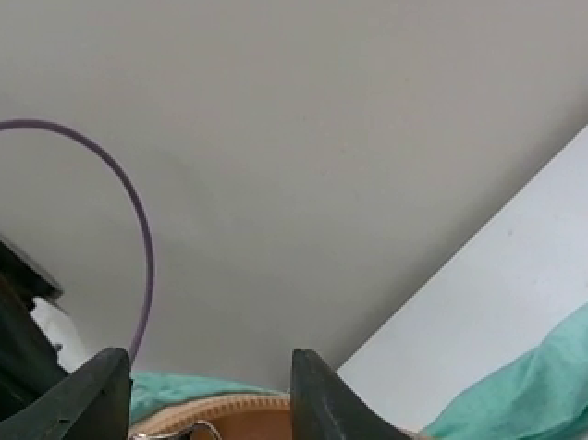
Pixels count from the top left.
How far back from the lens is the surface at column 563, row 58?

I'd estimate 777 millimetres.

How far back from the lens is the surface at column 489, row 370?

I'd estimate 595 millimetres.

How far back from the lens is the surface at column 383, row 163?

I'd estimate 753 millimetres.

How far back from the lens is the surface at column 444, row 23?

I'd estimate 738 millimetres.

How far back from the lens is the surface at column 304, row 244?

I'd estimate 749 millimetres.

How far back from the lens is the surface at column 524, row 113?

I'd estimate 779 millimetres.

